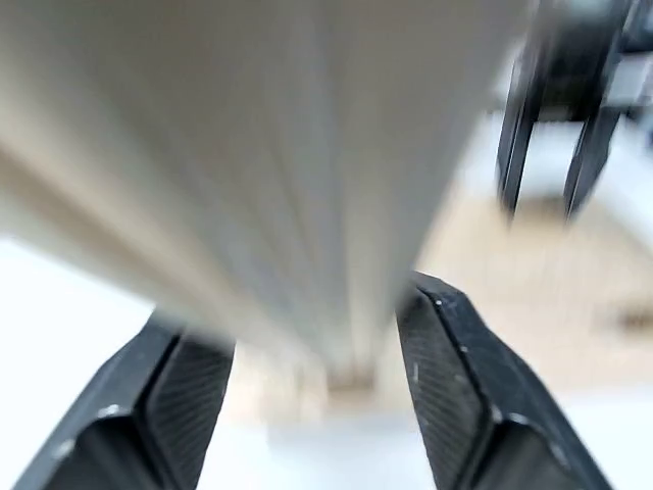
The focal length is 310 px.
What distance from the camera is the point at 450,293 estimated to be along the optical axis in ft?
0.227

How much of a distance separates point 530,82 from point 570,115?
1.34 inches

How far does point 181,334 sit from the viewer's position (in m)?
0.063

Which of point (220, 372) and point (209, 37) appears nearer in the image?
point (209, 37)

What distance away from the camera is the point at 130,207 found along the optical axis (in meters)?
0.049

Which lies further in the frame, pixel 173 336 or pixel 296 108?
pixel 173 336

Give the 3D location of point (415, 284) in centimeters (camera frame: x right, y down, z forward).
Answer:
(2.1, 0.5, 7.3)

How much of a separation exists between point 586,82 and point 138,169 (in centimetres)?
24.4

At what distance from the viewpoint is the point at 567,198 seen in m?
0.214

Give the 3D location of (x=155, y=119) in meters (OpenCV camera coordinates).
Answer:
(-0.023, -0.019, 0.041)

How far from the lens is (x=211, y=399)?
73 mm

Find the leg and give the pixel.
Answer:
(255, 153)

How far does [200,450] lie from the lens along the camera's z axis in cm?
7.0

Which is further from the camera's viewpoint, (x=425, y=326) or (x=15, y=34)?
(x=425, y=326)

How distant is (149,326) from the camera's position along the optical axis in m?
0.064

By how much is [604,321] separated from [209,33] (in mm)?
212

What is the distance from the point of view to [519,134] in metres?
0.203

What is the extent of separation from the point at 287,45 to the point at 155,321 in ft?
0.188
